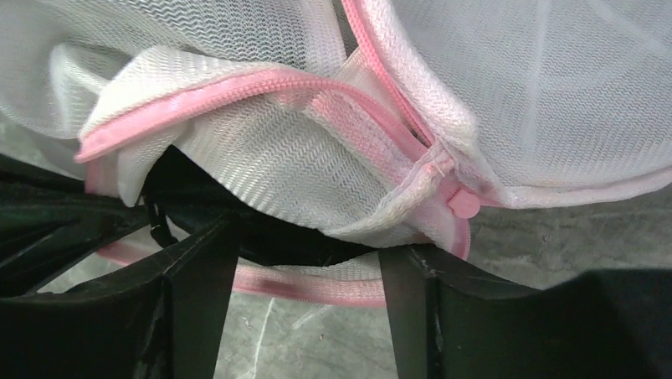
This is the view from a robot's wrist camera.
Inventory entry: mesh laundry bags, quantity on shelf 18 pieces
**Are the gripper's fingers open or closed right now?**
The gripper is open, with a gap between its fingers.

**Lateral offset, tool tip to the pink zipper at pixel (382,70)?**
2.1 cm to the right

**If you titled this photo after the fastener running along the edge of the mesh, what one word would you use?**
Zipper

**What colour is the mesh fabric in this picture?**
White

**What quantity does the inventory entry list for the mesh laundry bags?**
18 pieces

